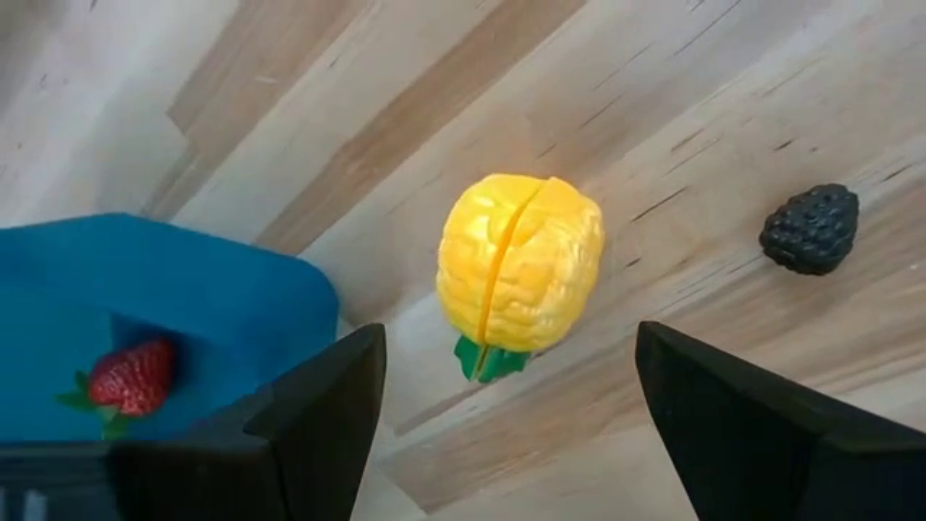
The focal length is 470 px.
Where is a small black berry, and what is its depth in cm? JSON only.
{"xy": [810, 229], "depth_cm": 13.3}
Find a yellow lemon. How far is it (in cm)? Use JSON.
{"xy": [523, 261], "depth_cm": 12.3}
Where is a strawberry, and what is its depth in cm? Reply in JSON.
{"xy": [130, 372], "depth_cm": 19.4}
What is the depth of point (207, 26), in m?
0.158
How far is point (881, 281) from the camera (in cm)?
15.3
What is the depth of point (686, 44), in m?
0.137
